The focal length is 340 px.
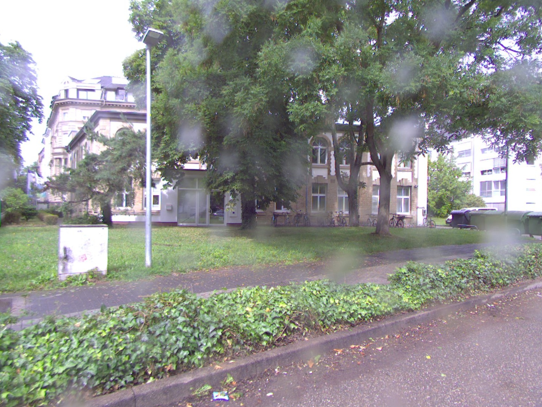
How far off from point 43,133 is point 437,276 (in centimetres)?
8669

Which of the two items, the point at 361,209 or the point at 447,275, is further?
the point at 361,209

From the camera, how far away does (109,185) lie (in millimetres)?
18178

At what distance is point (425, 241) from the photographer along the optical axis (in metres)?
12.9

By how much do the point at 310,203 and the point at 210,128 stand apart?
19.4m

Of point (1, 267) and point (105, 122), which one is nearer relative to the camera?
point (1, 267)

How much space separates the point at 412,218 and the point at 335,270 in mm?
23235

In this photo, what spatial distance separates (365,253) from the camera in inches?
400

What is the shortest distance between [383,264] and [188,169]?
1784 centimetres

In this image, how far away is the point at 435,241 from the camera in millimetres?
13054

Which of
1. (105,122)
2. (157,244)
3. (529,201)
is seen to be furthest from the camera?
(529,201)

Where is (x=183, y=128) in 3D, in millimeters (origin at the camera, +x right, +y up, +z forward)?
(-3002, 2486, 11891)

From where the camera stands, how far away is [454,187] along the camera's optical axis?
43.2 meters

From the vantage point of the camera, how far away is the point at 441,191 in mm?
40958

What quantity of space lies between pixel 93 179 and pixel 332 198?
16.9m

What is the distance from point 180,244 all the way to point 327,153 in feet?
58.9

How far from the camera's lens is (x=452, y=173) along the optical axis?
1661 inches

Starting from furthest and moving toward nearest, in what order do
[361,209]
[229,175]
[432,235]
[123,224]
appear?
[361,209] > [123,224] > [432,235] > [229,175]

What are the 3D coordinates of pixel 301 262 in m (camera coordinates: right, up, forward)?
(0.76, -1.40, 8.60)

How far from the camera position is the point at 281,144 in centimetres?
1392

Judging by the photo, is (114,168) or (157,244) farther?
(114,168)

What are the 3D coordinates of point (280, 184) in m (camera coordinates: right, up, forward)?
(0.39, 0.76, 14.58)

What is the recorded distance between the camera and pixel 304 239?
43.1 ft
